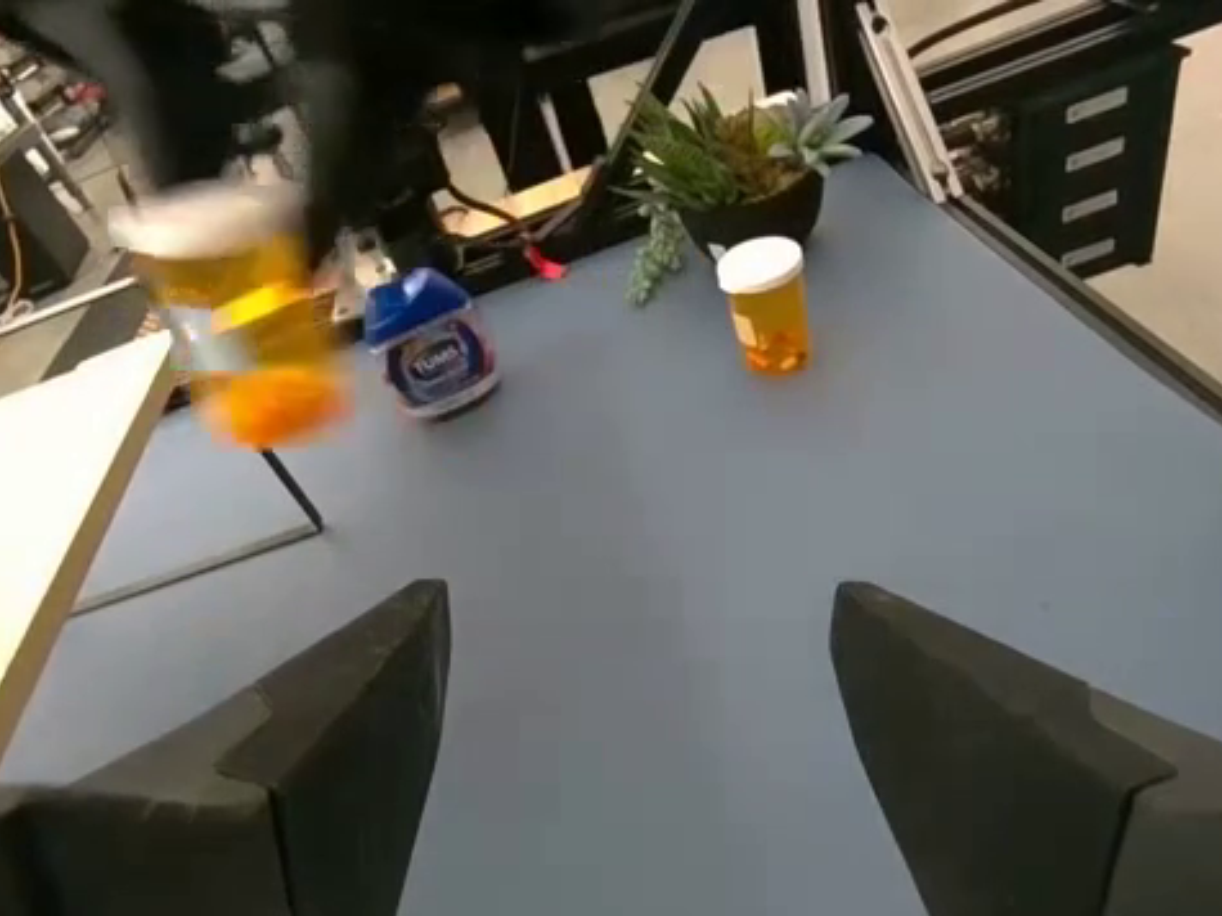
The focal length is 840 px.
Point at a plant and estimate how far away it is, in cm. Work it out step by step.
Location: (814, 150)
Edges: (780, 117), (851, 141)
Apparent size = sqrt((851 - 780)**2 + (141 - 117)**2) = 75 px
Real size ~ 4.6 cm
Depth = focal length * real size / apparent size = 840 * 4.6 / 75 = 51.5 cm
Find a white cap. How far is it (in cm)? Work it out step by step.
Location: (757, 266)
Edges: (716, 271), (800, 259)
Apparent size = sqrt((800 - 716)**2 + (271 - 259)**2) = 85 px
Real size ~ 4.5 cm
Depth = focal length * real size / apparent size = 840 * 4.5 / 85 = 44.5 cm
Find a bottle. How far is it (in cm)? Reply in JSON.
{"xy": [214, 248], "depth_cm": 21.1}
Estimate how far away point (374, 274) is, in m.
0.673
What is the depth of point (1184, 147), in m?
1.723
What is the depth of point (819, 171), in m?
0.514
